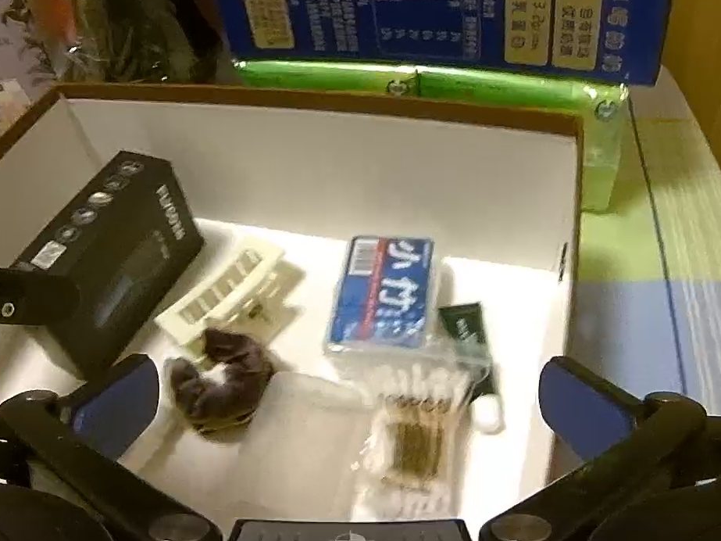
### Please check if the blue pack at x=387, y=274's width goes beyond 6.5 centimetres.
Nope

